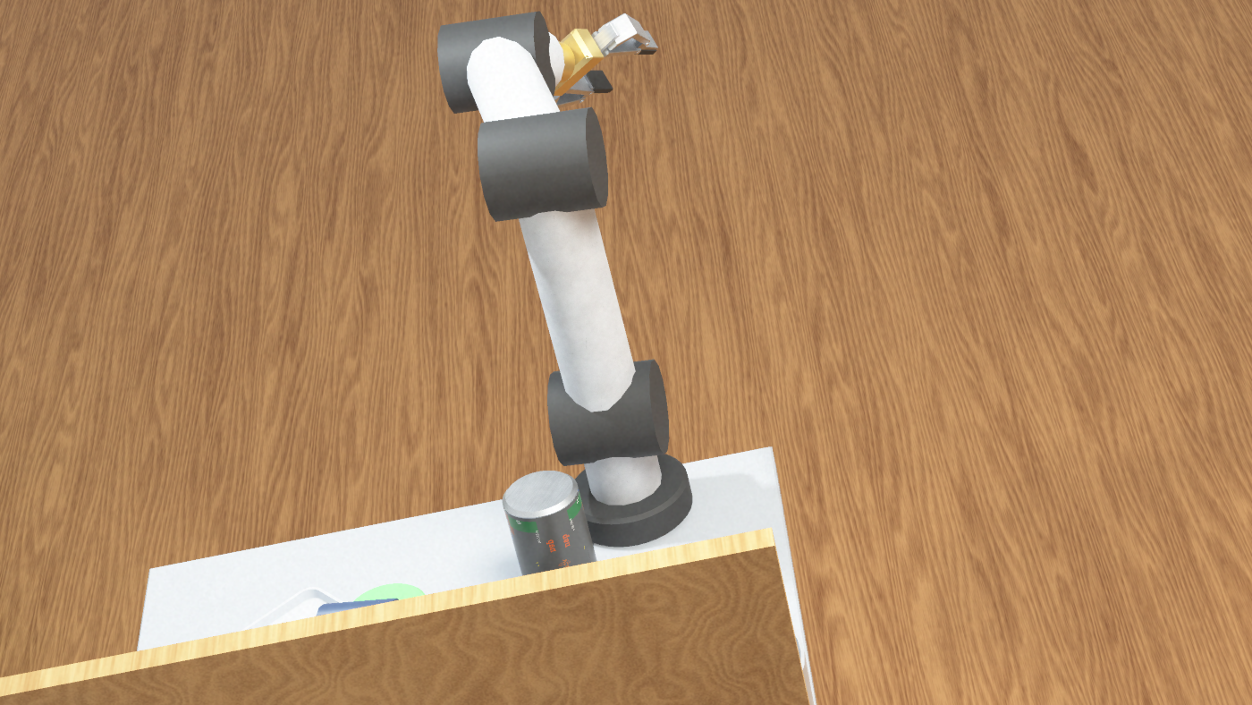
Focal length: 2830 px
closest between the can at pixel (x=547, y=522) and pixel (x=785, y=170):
The can at pixel (x=547, y=522)
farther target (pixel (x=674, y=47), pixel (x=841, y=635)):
Pixel (x=674, y=47)
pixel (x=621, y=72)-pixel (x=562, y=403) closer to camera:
Pixel (x=562, y=403)
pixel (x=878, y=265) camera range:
15.5 feet
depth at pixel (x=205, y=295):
16.8 feet
